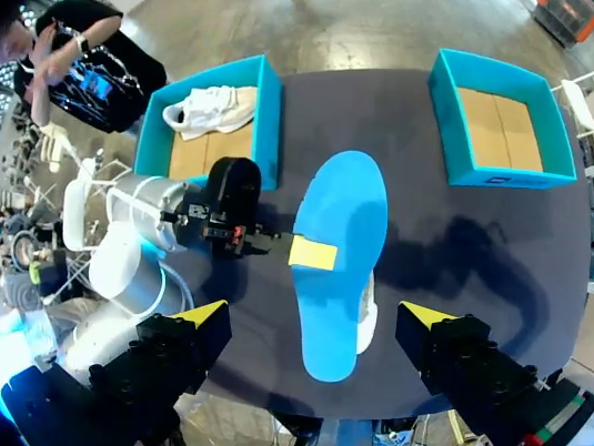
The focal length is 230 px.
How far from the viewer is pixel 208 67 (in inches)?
63.72

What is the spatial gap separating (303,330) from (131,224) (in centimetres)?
26.9

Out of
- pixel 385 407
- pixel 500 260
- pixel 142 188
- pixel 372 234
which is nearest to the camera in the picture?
pixel 372 234

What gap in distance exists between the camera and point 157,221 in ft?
0.790

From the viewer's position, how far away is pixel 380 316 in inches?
18.93

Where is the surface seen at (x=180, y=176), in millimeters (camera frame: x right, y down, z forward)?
(-349, -135, 626)

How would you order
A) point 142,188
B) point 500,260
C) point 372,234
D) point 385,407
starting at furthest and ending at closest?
point 385,407, point 500,260, point 142,188, point 372,234

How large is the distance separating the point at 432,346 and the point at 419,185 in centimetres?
48.2

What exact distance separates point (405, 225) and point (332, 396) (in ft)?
1.587

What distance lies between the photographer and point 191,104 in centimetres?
49.3

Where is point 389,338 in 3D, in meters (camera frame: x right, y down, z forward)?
(0.212, 0.275, 0.471)

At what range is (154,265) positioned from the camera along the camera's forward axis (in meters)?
0.305

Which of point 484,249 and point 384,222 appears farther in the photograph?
point 484,249

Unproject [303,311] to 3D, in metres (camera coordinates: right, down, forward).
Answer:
(0.006, 0.087, 0.219)

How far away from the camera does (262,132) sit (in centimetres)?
45.3

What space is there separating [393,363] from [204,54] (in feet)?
8.247

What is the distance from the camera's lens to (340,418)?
48.1cm

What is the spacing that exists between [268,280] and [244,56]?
1.839 meters

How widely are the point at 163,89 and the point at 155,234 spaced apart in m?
0.508

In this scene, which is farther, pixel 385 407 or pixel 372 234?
pixel 385 407

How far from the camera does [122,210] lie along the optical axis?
27.6 centimetres

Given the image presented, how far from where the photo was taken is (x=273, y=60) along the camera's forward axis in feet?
4.809
